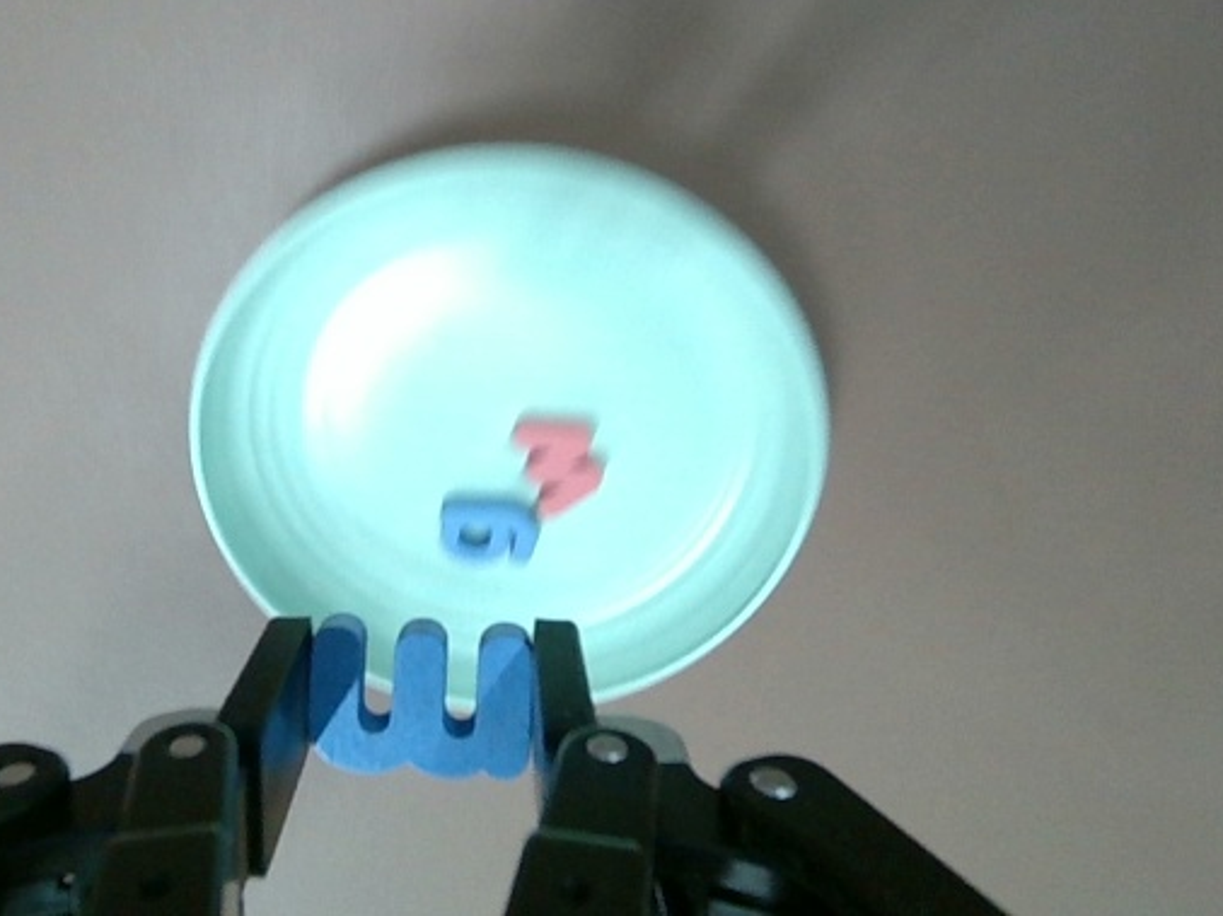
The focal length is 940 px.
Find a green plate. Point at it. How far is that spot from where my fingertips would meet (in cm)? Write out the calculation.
Where the fingertips would meet: pixel (420, 700), depth ≈ 16.4 cm
Green plate: pixel (714, 303), depth ≈ 28.3 cm
Forward = object depth − fingertip depth = 28.3 − 16.4 = 11.9 cm
Right of the fingertips ≈ 8.1 cm
Down from the fingertips ≈ -7.5 cm
Straight-line distance = √(forward² + right² + down²) = √(11.9² + 8.1² + (-7.5)²) = 16.2 cm
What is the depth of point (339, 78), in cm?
27.7
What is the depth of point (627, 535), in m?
0.325
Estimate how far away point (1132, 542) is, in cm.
32.5
